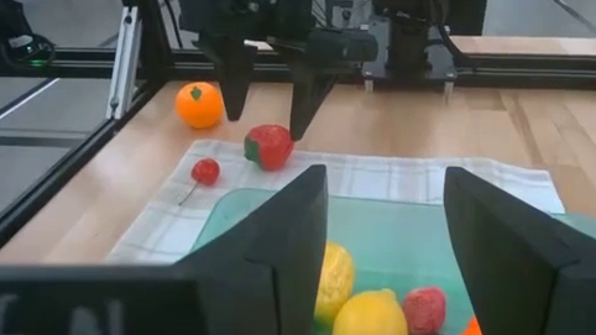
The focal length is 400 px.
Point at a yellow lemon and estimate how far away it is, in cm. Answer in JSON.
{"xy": [370, 325], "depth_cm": 22.8}
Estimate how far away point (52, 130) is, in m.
2.001
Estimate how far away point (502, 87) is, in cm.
54.4
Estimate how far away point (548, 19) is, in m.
3.171
